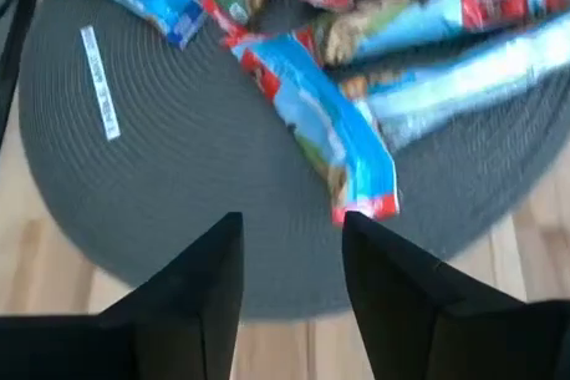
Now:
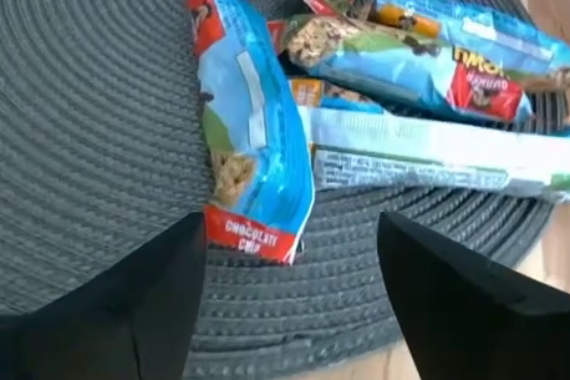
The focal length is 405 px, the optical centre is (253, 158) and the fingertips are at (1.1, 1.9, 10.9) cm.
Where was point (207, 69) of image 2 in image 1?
[282, 108]
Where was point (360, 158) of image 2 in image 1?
[413, 116]
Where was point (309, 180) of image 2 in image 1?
[385, 156]
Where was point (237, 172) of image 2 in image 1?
[338, 178]
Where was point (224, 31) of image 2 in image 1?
[279, 80]
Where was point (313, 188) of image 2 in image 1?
[390, 159]
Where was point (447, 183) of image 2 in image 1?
[487, 105]
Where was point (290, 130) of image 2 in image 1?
[357, 132]
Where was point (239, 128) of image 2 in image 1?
[324, 147]
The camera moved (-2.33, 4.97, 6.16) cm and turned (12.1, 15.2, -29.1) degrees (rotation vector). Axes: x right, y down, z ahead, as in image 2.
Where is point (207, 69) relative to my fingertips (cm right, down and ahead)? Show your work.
In image 1: (282, 108)
Lens distortion: small
With the camera's turn undone = (282, 108) rotated by (-12.1, -15.2, 29.1) degrees = (177, 184)
Disparity in y = 184 − 69 = 115 px
Pixels from centre = 184 − 158 = 26 px
Depth = (focal length × move down − pixels from centre × move ahead) / disparity = (405 × 4.97 − 26 × 6.16) / 115 = (2012.85 − 160.16) / 115 = 1852.69 / 115 = 16.1 cm
Right of the camera = (x − centre x) × depth / focal length = (207 − 253) × 16.1 / 405 = -1.8 cm
Down from the camera = (y − centre y) × depth / focal length = (69 − 158) × 16.1 / 405 = -3.5 cm
Offset = (right, down, depth) − fingertips = (-1.8, -3.5, 16.1) − (1.1, 1.9, 10.9) = (-2.9, -5.4, 5.2) cm
Between the fingers? no
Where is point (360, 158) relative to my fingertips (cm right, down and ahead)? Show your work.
In image 1: (413, 116)
Lens distortion: small
With the camera's turn undone = (413, 116) rotated by (-12.1, -15.2, 29.1) degrees = (283, 252)
Disparity in y = 252 − 158 = 94 px
Pixels from centre = 252 − 158 = 94 px
Depth = (focal length × move down − pixels from centre × move ahead) / disparity = (405 × 4.97 − 94 × 6.16) / 94 = (2012.85 − 579.04) / 94 = 1433.81 / 94 = 15.3 cm
Right of the camera = (x − centre x) × depth / focal length = (360 − 253) × 15.3 / 405 = 4.0 cm
Down from the camera = (y − centre y) × depth / focal length = (158 − 158) × 15.3 / 405 = 0.0 cm
Offset = (right, down, depth) − fingertips = (4.0, 0.0, 15.3) − (1.1, 1.9, 10.9) = (2.9, -1.9, 4.4) cm
Between the fingers? no
